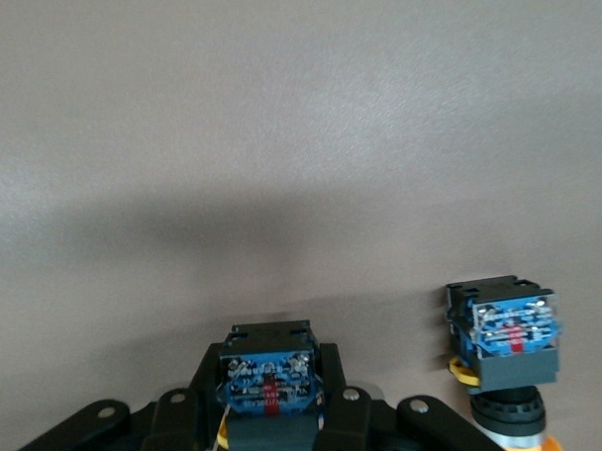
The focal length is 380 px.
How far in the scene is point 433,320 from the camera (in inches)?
7.09

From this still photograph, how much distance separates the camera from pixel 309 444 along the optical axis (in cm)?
13.3

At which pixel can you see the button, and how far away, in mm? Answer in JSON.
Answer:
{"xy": [268, 385], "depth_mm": 135}

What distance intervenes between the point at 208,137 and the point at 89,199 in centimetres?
6.0

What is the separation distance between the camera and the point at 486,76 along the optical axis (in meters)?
0.165

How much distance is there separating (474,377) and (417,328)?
32mm

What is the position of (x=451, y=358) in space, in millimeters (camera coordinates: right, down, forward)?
(72, 64, 182)

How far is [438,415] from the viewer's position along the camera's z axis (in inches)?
4.09

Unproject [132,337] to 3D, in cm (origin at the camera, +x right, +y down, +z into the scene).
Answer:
(-8.0, 5.3, 17.9)

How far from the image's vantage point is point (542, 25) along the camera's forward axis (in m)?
0.162

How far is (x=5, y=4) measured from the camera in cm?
15.8

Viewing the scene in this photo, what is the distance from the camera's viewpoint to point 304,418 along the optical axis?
13.5 cm

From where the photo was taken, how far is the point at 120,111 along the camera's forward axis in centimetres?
16.5

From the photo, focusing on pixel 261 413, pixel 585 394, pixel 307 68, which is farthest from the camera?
pixel 585 394

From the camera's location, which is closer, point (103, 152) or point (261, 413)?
point (261, 413)

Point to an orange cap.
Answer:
(551, 449)

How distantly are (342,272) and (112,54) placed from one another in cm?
13.8

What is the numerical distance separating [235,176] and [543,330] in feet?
0.463

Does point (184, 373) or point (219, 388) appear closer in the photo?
point (219, 388)
